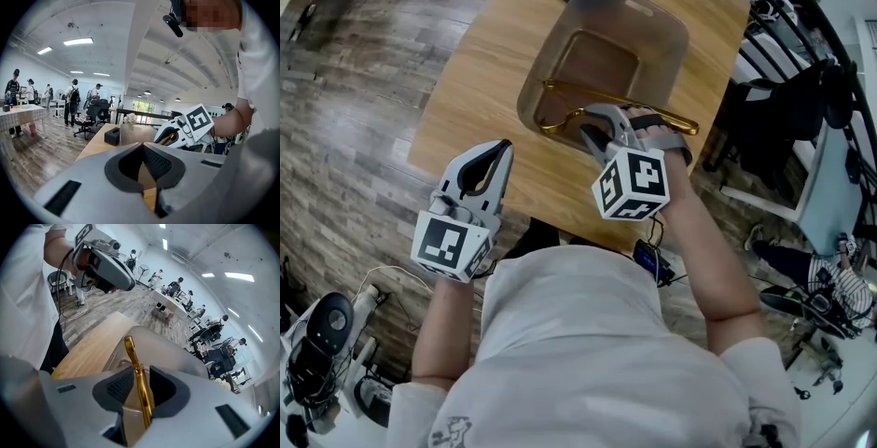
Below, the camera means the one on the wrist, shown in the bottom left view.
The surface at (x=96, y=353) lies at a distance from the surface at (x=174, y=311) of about 7.0 feet.
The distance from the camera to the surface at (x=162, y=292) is 6.0 feet.
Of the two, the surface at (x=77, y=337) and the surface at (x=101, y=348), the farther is the surface at (x=77, y=337).
